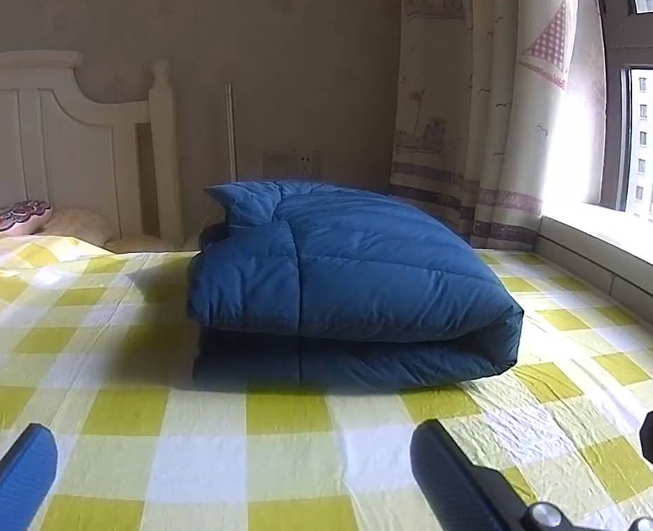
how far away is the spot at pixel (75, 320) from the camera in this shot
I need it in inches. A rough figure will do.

The camera is 16 inches from the spot at pixel (75, 320).

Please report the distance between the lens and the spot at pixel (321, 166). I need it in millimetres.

Maybe 1352 millimetres.

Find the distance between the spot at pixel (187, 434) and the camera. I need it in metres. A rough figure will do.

I'd say 0.26 metres.

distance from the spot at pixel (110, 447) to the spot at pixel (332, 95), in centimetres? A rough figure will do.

~125 centimetres

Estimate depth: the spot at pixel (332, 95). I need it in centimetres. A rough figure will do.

Roughly 129 centimetres.

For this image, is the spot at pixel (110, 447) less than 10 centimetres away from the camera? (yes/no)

no

